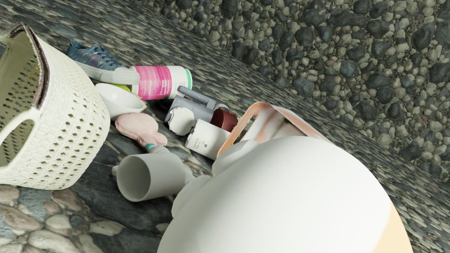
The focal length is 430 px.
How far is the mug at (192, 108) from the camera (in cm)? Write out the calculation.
Edges: (199, 93), (181, 135)
Physical span ≈ 11.8 cm
Apparent span = √((199 - 181)² + (135 - 93)²) = 46 px
Depth = focal length × physical span / apparent span = 430 × 11.8 / 46 = 110.3 cm
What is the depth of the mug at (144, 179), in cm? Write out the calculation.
Edges: (116, 183), (184, 168)
Physical span ≈ 11.7 cm
Apparent span = √((184 - 116)² + (183 - 168)²) = 70 px
Depth = focal length × physical span / apparent span = 430 × 11.7 / 70 = 71.9 cm
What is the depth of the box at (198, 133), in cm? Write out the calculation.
Edges: (170, 112), (227, 139)
Physical span ≈ 14.9 cm
Apparent span = √((227 - 170)² + (139 - 112)²) = 63 px
Depth = focal length × physical span / apparent span = 430 × 14.9 / 63 = 101.7 cm
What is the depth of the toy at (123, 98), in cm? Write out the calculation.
Edges: (104, 102), (145, 103)
Physical span ≈ 10.1 cm
Apparent span = √((145 - 104)² + (103 - 102)²) = 41 px
Depth = focal length × physical span / apparent span = 430 × 10.1 / 41 = 105.9 cm
